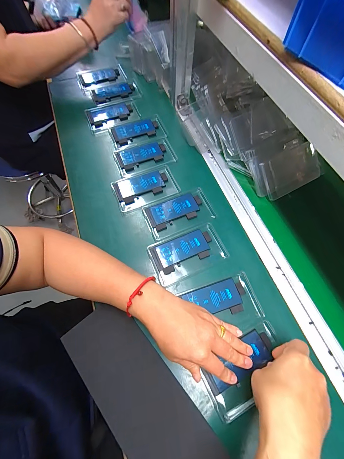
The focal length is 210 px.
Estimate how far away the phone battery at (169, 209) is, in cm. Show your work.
Edge pixels: (149, 221), (201, 201)
Actual size ≈ 10.9 cm
Size in pixels = sqrt((201 - 149)^2 + (221 - 201)^2) = 56 px
Distance = focal length * actual size / size in pixels = 210 * 10.9 / 56 = 40.9 cm
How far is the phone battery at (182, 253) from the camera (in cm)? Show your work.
Edge pixels: (154, 262), (208, 241)
Actual size ≈ 10.3 cm
Size in pixels = sqrt((208 - 154)^2 + (262 - 241)^2) = 58 px
Distance = focal length * actual size / size in pixels = 210 * 10.3 / 58 = 37.3 cm
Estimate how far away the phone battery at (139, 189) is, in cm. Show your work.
Edge pixels: (116, 195), (167, 177)
Actual size ≈ 11.1 cm
Size in pixels = sqrt((167 - 116)^2 + (195 - 177)^2) = 54 px
Distance = focal length * actual size / size in pixels = 210 * 11.1 / 54 = 43.2 cm
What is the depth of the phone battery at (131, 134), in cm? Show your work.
Edge pixels: (113, 138), (157, 124)
Actual size ≈ 11.2 cm
Size in pixels = sqrt((157 - 113)^2 + (138 - 124)^2) = 46 px
Distance = focal length * actual size / size in pixels = 210 * 11.2 / 46 = 51.1 cm
